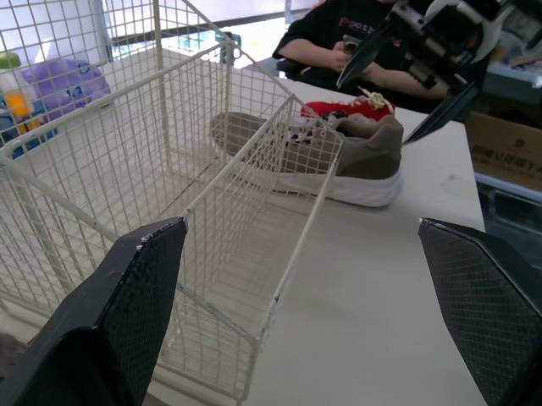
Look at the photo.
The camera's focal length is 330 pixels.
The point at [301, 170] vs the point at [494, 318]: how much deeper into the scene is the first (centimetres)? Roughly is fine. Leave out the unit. 36
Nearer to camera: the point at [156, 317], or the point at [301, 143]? point at [156, 317]
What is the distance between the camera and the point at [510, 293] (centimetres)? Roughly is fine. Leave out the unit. 6
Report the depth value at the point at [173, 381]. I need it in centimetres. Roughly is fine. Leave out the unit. 24
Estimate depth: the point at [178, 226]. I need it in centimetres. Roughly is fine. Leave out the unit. 9
